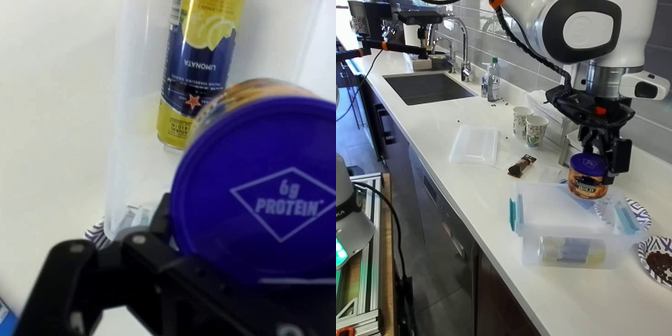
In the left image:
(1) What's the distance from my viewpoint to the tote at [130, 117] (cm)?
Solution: Somewhere near 37.1 centimetres.
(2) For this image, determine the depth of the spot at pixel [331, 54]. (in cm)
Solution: Roughly 30.4 centimetres.
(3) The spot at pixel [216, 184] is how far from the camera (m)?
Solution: That's 0.122 metres.
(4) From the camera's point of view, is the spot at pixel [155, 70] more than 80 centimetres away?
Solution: No.
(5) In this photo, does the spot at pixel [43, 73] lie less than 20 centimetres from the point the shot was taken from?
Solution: No.
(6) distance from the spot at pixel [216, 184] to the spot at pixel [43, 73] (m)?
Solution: approx 0.305 metres
